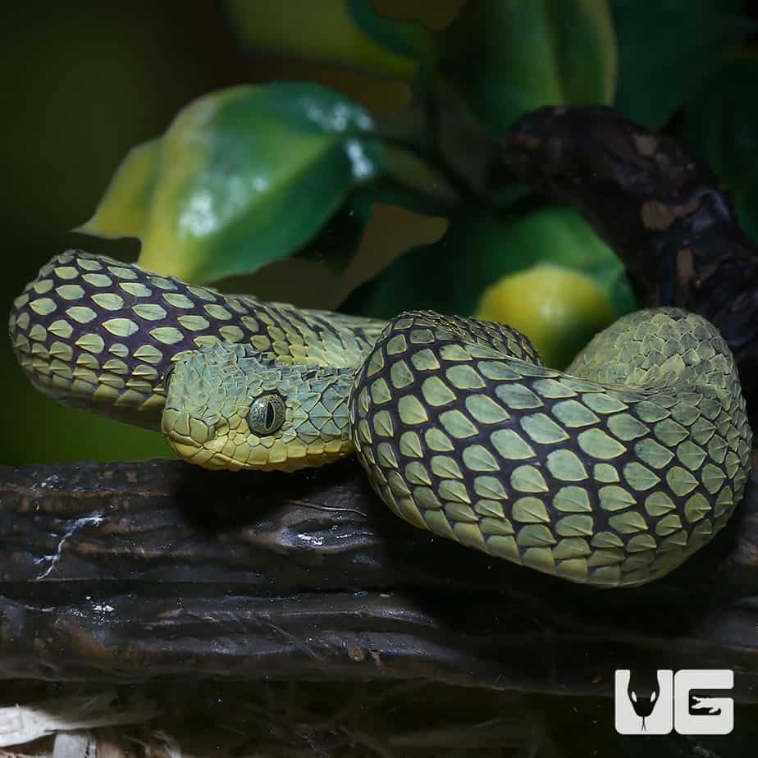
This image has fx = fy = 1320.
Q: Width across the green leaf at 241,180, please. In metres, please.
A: Something like 0.025m.
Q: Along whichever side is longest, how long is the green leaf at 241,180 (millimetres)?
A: Estimated 45mm.
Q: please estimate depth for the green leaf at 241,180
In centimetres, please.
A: The green leaf at 241,180 sits about 19.2cm away.
